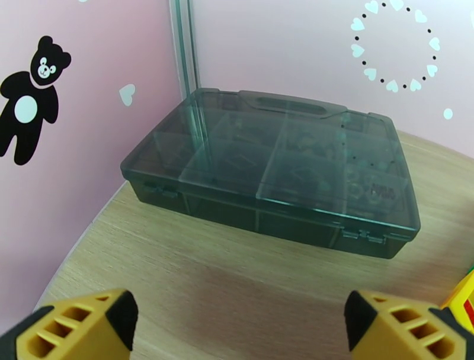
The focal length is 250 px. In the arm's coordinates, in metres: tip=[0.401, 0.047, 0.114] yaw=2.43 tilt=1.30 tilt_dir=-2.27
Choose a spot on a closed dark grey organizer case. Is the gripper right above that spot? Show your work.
Closed dark grey organizer case: pixel (272, 172)
Where the gripper would land: (247, 347)
Offset right in the picture ~ 0.026 m
Offset up in the picture ~ 0.137 m
Picture right, in the arm's axes = (cos(yaw), sin(yaw)) = (cos(2.43), sin(2.43)) = (-0.757, 0.653)
Picture up, in the arm's axes = (-sin(yaw), cos(yaw)) = (-0.653, -0.757)
Move = offset right * picture right + offset up * picture up = 0.026 * (-0.757, 0.653) + 0.137 * (-0.653, -0.757) = (-0.109, -0.087) m
Goal = tip + move = (0.401, 0.047) + (-0.109, -0.087) = (0.292, -0.040) m
Length of the move = sqrt((-0.109)**2 + (-0.087)**2) = 0.139 m
Lined up (within 0.02 m)? 0.139 >= 0.02, so no
